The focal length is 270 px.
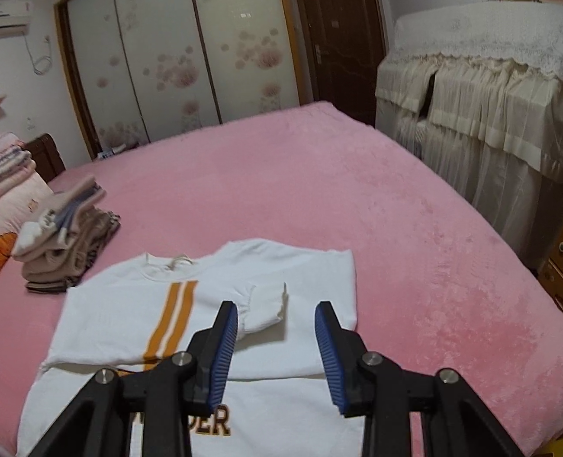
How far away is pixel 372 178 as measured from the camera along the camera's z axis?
58.9 centimetres

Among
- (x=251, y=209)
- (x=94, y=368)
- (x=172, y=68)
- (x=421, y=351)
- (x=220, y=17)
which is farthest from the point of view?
(x=172, y=68)

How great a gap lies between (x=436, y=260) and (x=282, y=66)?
215.1 centimetres

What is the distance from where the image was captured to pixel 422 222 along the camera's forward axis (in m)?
0.432

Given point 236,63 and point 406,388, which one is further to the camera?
point 236,63

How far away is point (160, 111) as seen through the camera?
2057mm

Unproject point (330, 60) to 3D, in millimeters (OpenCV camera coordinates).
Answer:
(546, -1848, 2448)

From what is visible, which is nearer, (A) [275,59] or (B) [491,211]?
(B) [491,211]

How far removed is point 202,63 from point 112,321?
86.84 inches

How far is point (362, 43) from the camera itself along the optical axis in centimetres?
233.8

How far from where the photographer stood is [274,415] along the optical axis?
224mm

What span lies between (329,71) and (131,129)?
7.069 ft

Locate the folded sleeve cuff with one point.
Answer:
(266, 309)

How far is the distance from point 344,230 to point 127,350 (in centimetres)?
39.6

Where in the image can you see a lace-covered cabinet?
[491, 114]

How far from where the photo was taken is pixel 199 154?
3.435 ft

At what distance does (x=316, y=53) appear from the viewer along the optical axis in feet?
7.861

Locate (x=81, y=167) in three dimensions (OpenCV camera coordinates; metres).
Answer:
(-1.514, -0.480, 1.551)

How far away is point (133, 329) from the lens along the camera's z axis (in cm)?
33.1
